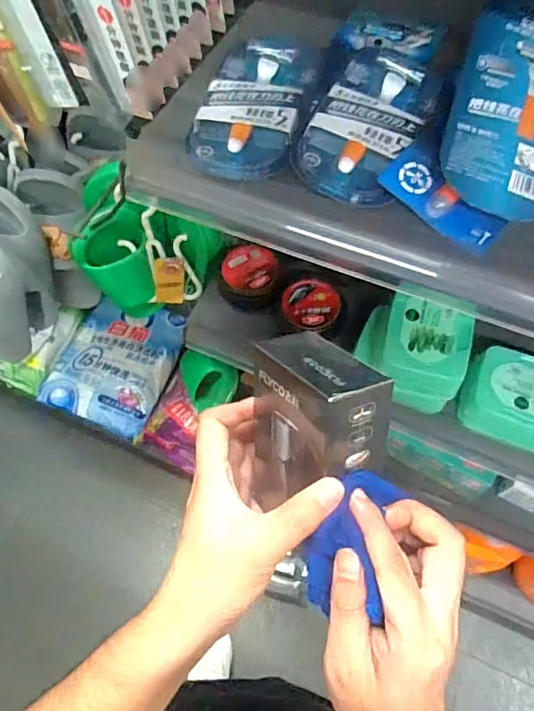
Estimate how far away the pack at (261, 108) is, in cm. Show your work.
Endpoints: (277, 37), (225, 179)
Real size ≈ 13.5 cm
Apparent size = √((277 - 225)² + (179 - 37)²) = 151 px
Focal length ≈ 500 px
Distance = focal length · real size / apparent size = 500 · 13.5 / 151 = 44.7 cm
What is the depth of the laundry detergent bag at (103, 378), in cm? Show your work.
Endpoints: (167, 309), (109, 432)
Real size ≈ 36.4 cm
Apparent size = √((167 - 109)² + (432 - 309)²) = 136 px
Distance = focal length · real size / apparent size = 500 · 36.4 / 136 = 133.8 cm
